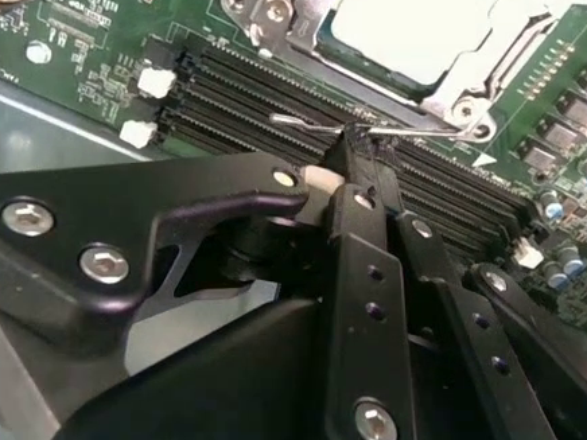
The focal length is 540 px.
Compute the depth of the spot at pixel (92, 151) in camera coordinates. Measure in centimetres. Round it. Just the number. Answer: 19
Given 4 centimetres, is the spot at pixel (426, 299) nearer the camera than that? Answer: No.
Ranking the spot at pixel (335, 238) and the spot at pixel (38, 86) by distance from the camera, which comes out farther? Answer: spot at pixel (38, 86)
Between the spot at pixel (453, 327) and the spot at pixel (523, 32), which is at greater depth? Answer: spot at pixel (523, 32)
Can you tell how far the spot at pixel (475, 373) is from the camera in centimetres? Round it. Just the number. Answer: 8
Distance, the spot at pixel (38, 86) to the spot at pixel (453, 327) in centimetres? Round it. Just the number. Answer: 16
